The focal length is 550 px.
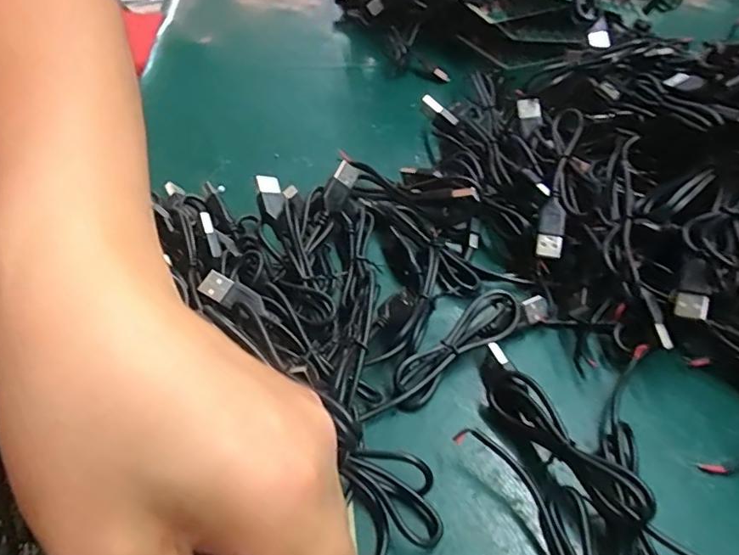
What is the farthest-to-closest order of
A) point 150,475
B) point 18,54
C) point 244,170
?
point 244,170
point 18,54
point 150,475

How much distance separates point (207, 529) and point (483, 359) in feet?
0.556

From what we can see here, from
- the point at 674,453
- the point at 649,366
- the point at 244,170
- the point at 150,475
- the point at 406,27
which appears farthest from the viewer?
the point at 406,27

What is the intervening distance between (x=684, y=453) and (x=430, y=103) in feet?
0.820

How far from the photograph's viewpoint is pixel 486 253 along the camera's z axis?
33.4 centimetres

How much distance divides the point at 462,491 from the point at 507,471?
2.2 centimetres

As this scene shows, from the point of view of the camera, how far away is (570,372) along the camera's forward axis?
27.5cm

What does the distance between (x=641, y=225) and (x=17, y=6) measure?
0.294 meters

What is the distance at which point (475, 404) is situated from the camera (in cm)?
26.0

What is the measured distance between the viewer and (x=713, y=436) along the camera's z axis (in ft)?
0.826

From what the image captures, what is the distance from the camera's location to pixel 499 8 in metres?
0.489

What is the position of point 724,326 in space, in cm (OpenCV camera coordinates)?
(17.5, 2.4, 27.2)

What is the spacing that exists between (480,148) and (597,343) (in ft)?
0.462

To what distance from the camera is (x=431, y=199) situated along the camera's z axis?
33.5cm

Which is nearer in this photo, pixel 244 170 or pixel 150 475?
pixel 150 475

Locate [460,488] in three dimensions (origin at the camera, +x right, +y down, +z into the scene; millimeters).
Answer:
(38, 89, 232)

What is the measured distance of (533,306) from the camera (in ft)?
0.942

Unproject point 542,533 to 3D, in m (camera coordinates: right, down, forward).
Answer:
(0.068, 0.101, 0.217)

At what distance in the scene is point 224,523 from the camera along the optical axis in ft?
0.435

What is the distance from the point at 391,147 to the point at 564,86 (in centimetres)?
12.5

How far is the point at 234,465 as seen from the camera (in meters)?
0.135

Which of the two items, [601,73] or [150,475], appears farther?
[601,73]

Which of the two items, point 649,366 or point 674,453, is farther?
point 649,366
